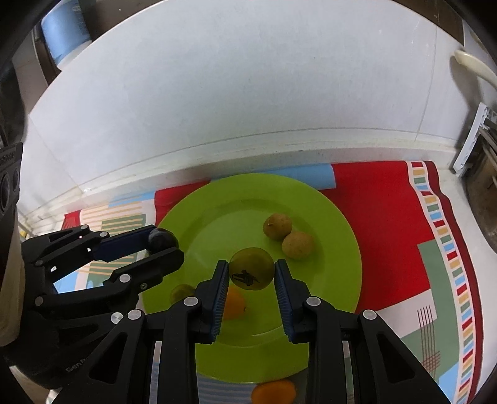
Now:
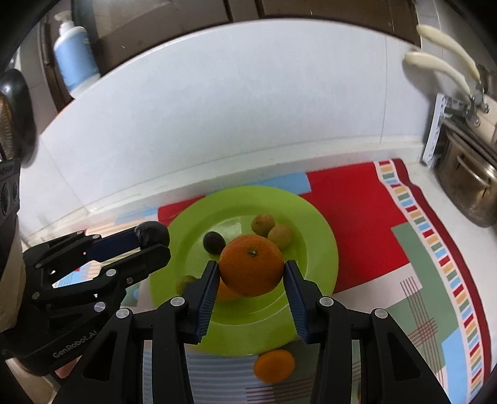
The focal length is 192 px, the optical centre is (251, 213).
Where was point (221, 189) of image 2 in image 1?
[230, 174]
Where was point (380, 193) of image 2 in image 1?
[409, 200]
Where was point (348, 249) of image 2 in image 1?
[371, 266]
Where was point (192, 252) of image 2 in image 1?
[192, 249]
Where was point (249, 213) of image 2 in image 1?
[261, 207]
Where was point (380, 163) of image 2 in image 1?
[412, 164]
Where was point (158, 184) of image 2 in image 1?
[156, 164]
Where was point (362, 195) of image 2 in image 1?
[391, 200]
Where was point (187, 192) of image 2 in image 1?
[189, 176]
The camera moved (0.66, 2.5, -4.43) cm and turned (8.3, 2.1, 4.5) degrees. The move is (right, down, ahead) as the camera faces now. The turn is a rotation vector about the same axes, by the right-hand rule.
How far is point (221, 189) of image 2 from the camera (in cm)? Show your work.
Same point in image 1: (230, 174)
Lens distortion: small
Without the rotation = (230, 174) rotated by (-8.3, -2.1, -4.5) degrees = (221, 204)
Parallax in y = 204 − 189 = 15 px
Pixels from centre = 204 − 213 = -9 px
Depth = (focal length × move down − pixels from centre × move ahead) / parallax = (192 × 2.5 − (-9) × (-4.43)) / 15 = (480 − 39.87) / 15 = 440.13 / 15 = 29.3 cm
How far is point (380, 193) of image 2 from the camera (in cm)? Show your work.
Same point in image 1: (409, 200)
Lens distortion: too large to triangulate
Depth by eye ≈ 24.3 cm
